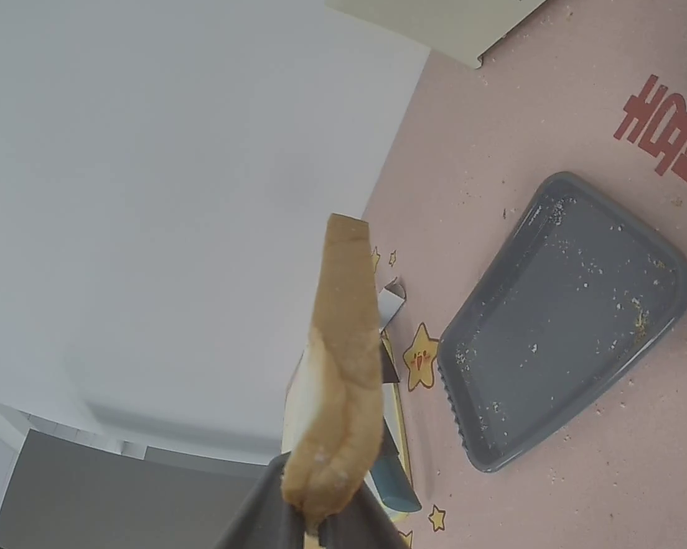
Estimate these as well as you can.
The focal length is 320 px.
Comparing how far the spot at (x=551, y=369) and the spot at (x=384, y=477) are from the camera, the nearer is the spot at (x=551, y=369).
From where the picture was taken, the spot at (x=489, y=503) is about 0.16 metres away.
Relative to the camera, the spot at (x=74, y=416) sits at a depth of 1.16 metres.
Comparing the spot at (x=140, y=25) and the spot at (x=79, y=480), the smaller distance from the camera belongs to the spot at (x=140, y=25).
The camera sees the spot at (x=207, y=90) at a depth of 0.41 metres.
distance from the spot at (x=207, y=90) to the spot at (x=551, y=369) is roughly 0.50 metres
